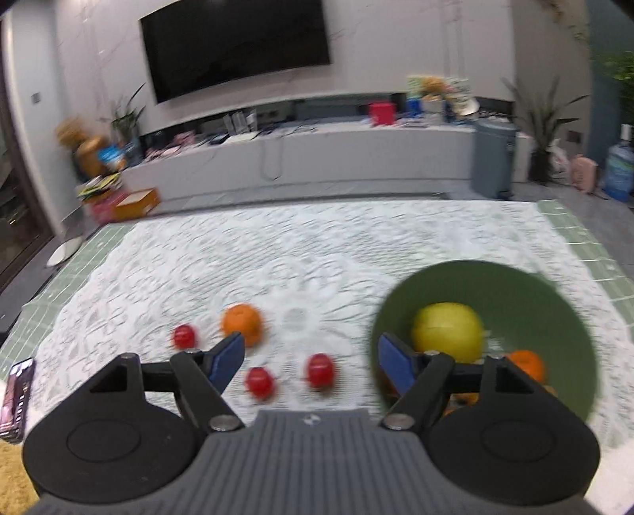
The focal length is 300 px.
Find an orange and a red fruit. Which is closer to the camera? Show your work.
Orange: pixel (243, 319), depth ≈ 30.2 cm
Red fruit: pixel (320, 367), depth ≈ 25.7 cm
Depths: 25.7 < 30.2
Answer: red fruit
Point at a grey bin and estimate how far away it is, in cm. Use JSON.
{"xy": [491, 174], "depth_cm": 132.0}
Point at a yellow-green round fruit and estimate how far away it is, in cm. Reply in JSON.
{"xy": [450, 328], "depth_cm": 22.5}
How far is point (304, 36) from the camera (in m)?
1.338
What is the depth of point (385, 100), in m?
1.631
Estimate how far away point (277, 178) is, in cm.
175.0
